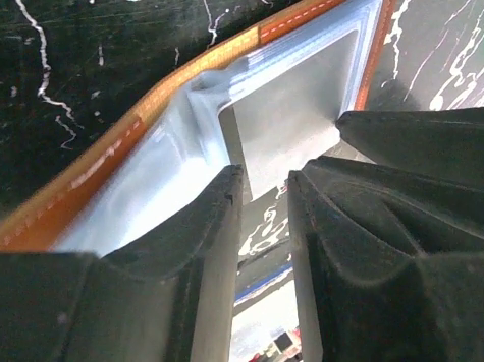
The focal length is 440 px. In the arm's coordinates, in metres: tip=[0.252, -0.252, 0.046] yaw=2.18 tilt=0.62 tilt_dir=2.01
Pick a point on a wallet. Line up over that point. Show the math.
Wallet: at (246, 108)
Spot straight below the gripper: (239, 145)
Offset right in the picture: about 0.005 m
Offset up in the picture: about 0.019 m
Picture right, in the arm's axes = (cos(yaw), sin(yaw)) = (cos(2.18), sin(2.18)) = (-0.572, 0.820)
Picture up, in the arm's axes = (-sin(yaw), cos(yaw)) = (-0.820, -0.572)
Move = offset right * picture right + offset up * picture up = 0.005 * (-0.572, 0.820) + 0.019 * (-0.820, -0.572) = (-0.018, -0.007) m
Target = tip + move = (0.252, -0.252) + (-0.018, -0.007) = (0.234, -0.259) m
Length of the move = sqrt((-0.018)^2 + (-0.007)^2) = 0.019 m
Lined up before the move (within 0.02 m)? 0.019 < 0.02, so yes
